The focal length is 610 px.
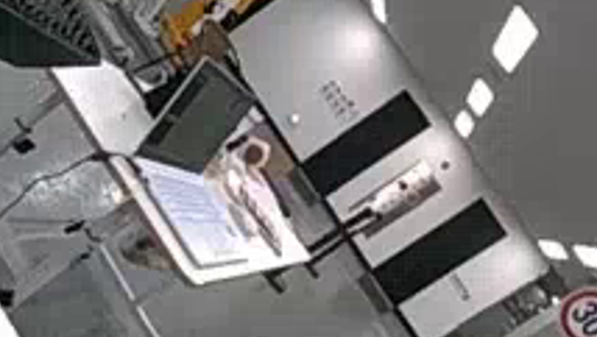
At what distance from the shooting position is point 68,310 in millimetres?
1989

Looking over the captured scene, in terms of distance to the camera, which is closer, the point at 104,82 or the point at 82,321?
the point at 104,82

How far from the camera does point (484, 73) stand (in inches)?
262.42

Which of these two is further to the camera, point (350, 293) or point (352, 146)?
point (352, 146)

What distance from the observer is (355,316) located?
286.61 inches

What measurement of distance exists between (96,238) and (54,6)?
1067 millimetres

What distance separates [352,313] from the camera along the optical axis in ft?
23.810

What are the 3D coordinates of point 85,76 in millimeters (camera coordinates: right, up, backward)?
(-432, 184, -1254)

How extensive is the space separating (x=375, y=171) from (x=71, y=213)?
23.500ft

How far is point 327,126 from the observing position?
925.0 centimetres

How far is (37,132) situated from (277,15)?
6936mm

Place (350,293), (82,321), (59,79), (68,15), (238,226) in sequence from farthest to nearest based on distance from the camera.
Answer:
(350,293), (82,321), (238,226), (59,79), (68,15)

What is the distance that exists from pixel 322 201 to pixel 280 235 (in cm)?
750.2

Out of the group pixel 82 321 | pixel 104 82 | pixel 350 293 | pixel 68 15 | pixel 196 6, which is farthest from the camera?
pixel 350 293

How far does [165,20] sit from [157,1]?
73.7cm

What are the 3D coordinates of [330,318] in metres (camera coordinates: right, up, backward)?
(0.319, -1.493, -5.882)

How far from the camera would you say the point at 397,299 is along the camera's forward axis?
9343 mm

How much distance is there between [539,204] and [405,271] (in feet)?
7.956

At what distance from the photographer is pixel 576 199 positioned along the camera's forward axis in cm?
633.7

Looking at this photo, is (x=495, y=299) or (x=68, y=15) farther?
(x=495, y=299)

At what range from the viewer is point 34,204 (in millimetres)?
2300

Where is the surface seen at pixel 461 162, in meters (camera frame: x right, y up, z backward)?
(2.524, 0.073, -9.324)

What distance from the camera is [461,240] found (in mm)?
9361
